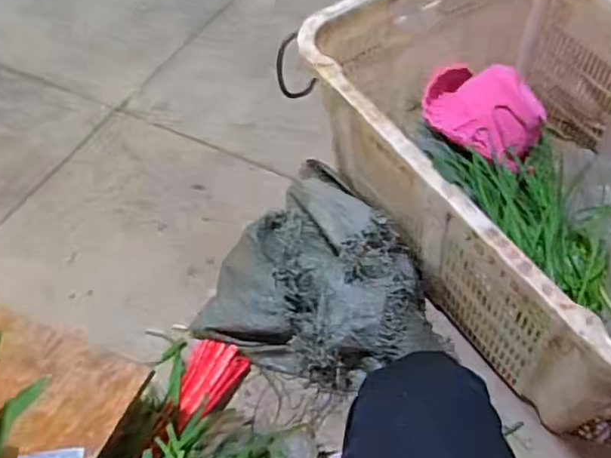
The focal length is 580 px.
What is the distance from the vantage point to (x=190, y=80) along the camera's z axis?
1.430 m

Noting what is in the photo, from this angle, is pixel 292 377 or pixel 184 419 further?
pixel 292 377

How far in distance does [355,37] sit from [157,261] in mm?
540

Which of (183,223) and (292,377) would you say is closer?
(292,377)

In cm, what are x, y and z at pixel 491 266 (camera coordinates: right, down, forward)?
(23.4, 4.8, 70.7)

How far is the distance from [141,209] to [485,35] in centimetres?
75.4

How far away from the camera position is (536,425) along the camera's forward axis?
2.890ft

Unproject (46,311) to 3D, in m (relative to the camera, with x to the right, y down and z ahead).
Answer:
(-0.434, 0.141, 1.085)

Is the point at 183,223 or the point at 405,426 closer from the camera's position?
the point at 405,426

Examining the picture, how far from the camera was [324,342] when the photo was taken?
87.6 centimetres

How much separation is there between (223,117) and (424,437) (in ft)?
3.346

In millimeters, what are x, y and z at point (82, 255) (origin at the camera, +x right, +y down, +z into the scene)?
(-397, 48, 1147)

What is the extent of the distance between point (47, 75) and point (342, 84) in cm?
93.8

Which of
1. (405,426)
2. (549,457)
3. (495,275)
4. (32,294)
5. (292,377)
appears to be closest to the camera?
(405,426)

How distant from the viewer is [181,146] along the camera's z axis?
1296 millimetres

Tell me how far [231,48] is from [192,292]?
27.63 inches

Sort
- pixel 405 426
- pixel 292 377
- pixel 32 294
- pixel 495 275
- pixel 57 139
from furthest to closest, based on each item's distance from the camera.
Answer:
1. pixel 57 139
2. pixel 32 294
3. pixel 292 377
4. pixel 495 275
5. pixel 405 426

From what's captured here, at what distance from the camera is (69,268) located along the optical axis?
1.132 m

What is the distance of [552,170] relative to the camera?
37.43 inches

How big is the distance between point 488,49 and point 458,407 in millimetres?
867

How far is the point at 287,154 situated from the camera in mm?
1293

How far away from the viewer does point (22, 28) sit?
5.137 feet

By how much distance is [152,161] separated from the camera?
127.4cm
